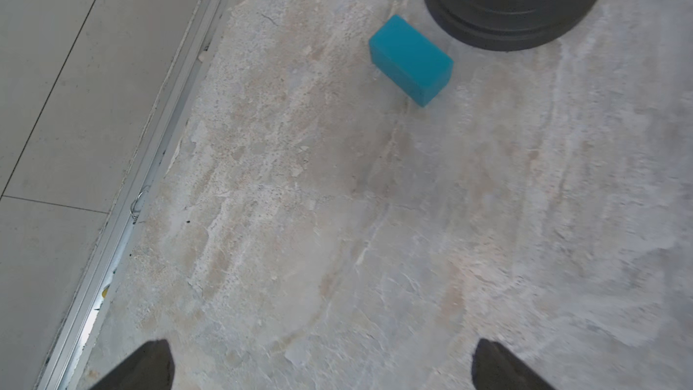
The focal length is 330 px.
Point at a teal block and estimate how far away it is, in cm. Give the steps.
Position in the image: (410, 60)
Endpoints: (378, 30), (442, 88)
Apparent span = √((442 - 378)² + (88 - 30)²) = 86 px
Real span ≈ 5.3 cm
Distance from the camera = focal length × real span / apparent span = 330 × 5.3 / 86 = 20.3 cm
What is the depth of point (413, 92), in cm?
20.9
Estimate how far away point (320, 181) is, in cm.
22.2
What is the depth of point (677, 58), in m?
0.186
